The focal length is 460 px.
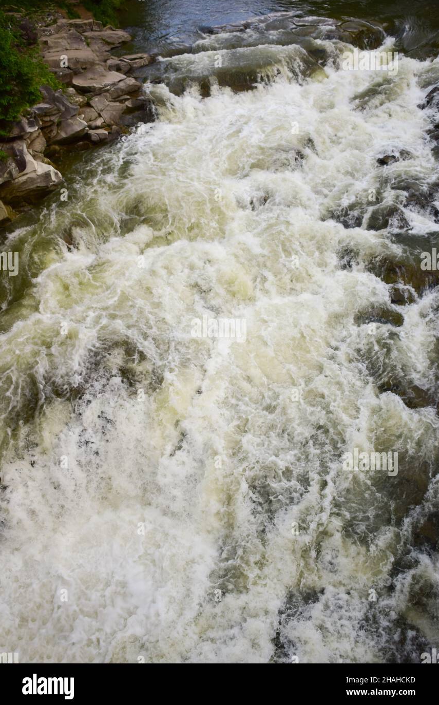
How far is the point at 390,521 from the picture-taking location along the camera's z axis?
21.8 feet

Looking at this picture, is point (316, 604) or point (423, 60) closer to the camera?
point (316, 604)

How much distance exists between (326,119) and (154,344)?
9.19 metres

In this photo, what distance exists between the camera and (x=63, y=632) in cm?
616

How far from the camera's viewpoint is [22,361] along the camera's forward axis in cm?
805

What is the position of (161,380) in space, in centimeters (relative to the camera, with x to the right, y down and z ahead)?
(-100, 49, 799)

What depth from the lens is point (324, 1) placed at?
1937 centimetres

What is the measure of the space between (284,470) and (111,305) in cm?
444

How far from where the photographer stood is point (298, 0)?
19.7m

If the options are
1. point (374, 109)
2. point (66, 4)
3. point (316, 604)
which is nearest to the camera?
point (316, 604)

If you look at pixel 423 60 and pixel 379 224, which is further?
pixel 423 60

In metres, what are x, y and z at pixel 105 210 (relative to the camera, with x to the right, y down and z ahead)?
(-2.58, -3.21, 10.47)

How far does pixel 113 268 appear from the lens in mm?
9505

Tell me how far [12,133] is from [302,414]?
876cm

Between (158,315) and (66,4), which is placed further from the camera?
(66,4)

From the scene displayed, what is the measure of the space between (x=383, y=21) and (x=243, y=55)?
6435 mm

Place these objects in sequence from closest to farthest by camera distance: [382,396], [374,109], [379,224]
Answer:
[382,396] → [379,224] → [374,109]

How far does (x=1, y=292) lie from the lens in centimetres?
920

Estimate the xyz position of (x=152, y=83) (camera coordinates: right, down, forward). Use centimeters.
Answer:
(-205, -817, 1413)

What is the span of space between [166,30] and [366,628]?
20.2m

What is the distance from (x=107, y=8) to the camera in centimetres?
1856

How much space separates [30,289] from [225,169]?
5.69 metres

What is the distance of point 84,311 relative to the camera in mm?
8793
